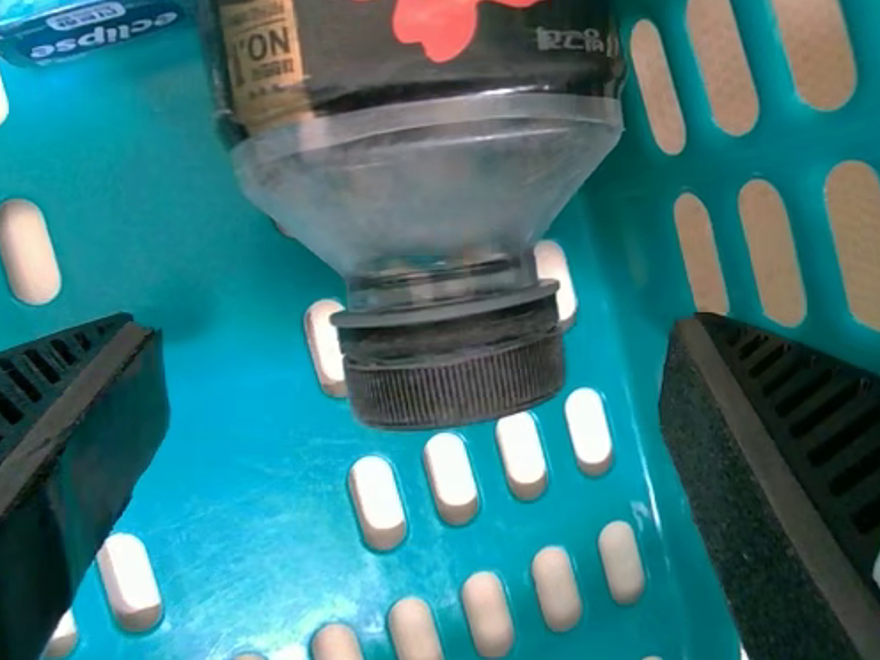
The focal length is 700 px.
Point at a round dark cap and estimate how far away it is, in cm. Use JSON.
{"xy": [430, 368], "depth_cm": 10.5}
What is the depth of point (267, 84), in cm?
9.8
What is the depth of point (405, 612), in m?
0.163
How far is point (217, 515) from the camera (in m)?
0.153
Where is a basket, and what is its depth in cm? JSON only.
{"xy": [298, 550], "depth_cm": 15.7}
